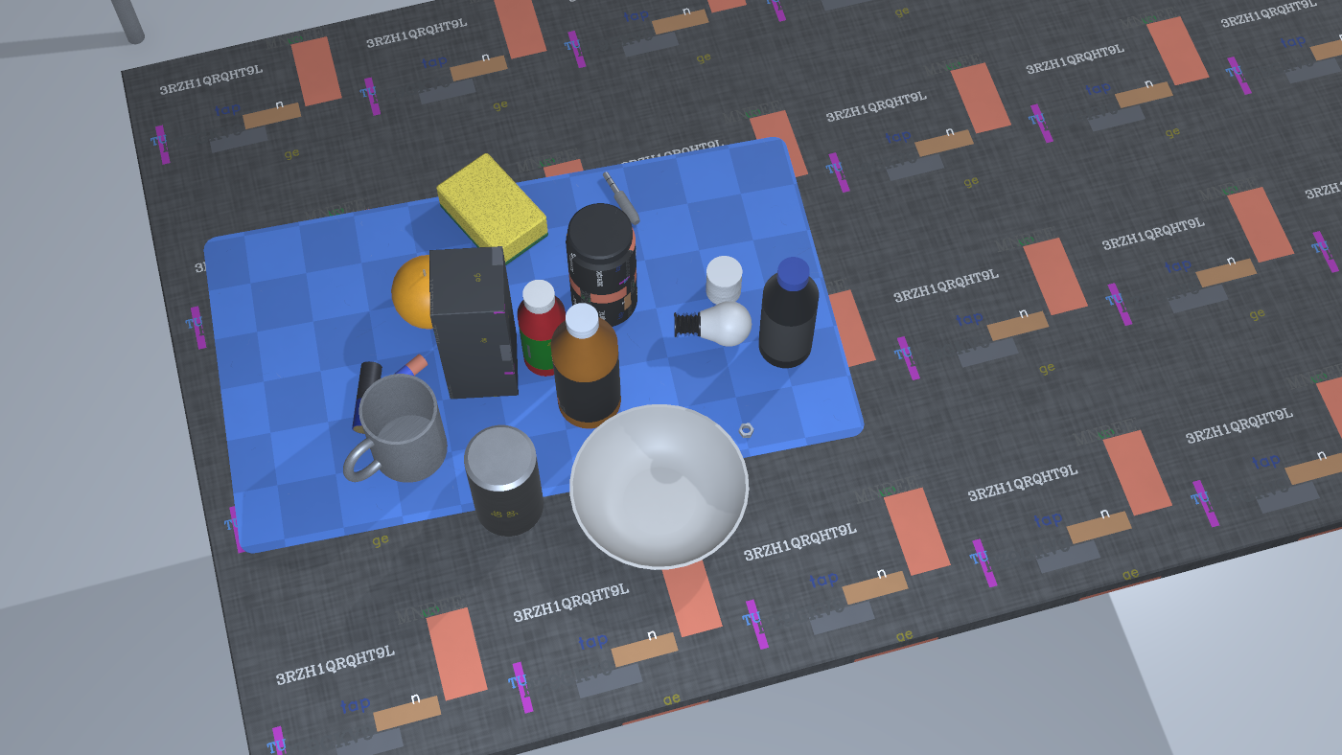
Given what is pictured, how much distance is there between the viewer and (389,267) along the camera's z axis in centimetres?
198.8

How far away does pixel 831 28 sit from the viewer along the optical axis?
6.949ft

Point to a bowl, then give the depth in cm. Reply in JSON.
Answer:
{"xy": [659, 487], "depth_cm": 187.7}

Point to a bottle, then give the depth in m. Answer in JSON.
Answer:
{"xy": [539, 325], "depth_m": 1.843}

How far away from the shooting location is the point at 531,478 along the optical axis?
176.8cm

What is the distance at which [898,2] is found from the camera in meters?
2.133

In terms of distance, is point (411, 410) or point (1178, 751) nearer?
point (411, 410)

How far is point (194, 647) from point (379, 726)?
1.005 m

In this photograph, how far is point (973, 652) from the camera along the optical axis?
2.695m

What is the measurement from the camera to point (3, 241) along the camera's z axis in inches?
117.46

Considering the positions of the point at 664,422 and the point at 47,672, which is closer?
the point at 664,422

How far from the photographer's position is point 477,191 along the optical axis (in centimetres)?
198.3

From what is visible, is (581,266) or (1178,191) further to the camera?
(1178,191)

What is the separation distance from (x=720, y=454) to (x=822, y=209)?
31.1 centimetres

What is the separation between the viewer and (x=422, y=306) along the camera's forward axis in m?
1.903

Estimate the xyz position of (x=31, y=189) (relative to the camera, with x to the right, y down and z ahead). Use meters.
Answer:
(-1.000, -0.294, 3.025)

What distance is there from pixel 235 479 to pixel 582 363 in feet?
1.222

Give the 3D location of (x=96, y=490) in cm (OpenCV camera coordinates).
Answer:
(-83.2, 16.3, 280.3)

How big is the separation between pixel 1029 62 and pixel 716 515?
0.634 metres
